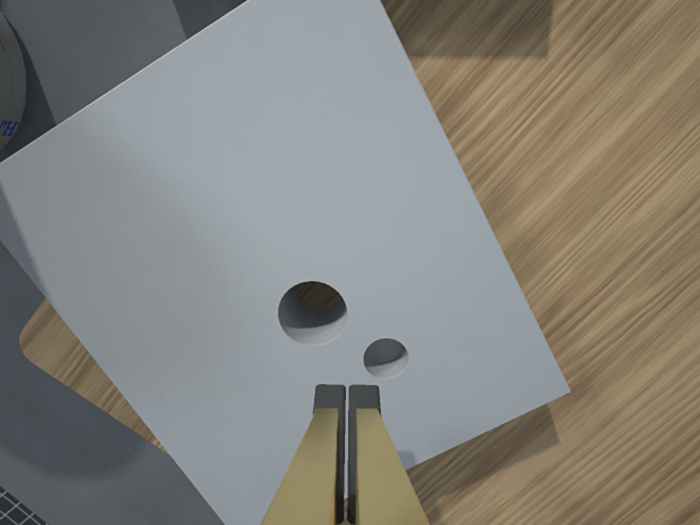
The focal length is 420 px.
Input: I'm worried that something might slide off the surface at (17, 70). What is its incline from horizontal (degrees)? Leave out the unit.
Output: 90
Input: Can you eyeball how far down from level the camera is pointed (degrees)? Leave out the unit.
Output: 76
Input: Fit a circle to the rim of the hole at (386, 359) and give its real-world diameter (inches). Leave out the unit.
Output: 0.6
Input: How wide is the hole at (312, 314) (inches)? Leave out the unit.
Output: 0.9
